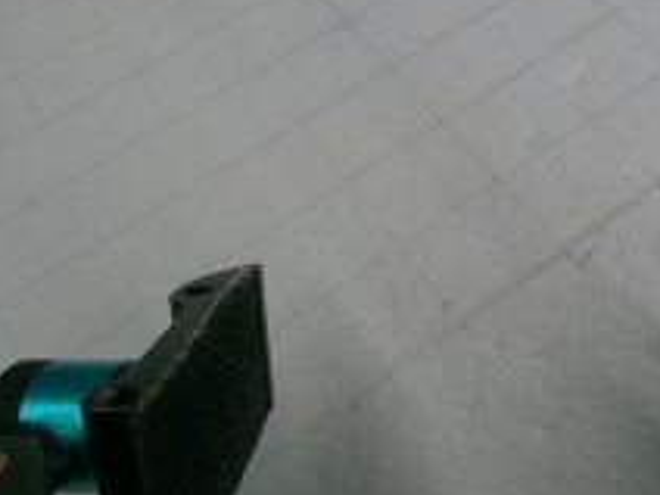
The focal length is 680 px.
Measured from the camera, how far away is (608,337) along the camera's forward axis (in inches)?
4.39

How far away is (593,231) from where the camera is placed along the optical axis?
122 mm

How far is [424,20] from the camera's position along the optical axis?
158 mm

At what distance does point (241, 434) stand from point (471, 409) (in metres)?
0.043

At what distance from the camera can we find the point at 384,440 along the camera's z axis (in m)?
0.112

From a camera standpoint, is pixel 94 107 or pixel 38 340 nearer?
pixel 38 340

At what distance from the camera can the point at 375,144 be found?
144mm

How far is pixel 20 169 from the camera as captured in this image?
162 mm

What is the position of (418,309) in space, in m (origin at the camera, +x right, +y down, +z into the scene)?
(0.017, 0.011, 0.123)

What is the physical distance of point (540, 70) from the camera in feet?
0.472

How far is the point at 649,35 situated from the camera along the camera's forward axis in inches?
5.59

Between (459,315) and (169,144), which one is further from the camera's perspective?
(169,144)

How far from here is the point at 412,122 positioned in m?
0.144

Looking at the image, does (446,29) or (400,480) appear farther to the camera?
(446,29)

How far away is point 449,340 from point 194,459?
57mm

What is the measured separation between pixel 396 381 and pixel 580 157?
5.8 cm

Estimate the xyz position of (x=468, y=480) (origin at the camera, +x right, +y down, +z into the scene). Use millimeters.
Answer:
(22, 38, 106)

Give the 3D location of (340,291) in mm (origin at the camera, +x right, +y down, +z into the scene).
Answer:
(2, 8, 128)

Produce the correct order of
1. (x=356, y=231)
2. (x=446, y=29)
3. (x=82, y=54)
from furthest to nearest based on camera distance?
(x=82, y=54) → (x=446, y=29) → (x=356, y=231)

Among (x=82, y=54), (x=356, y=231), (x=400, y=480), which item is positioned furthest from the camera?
(x=82, y=54)

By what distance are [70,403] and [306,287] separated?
61 mm

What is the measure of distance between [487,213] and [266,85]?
2.40 inches

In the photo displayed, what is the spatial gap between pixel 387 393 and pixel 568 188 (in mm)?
53
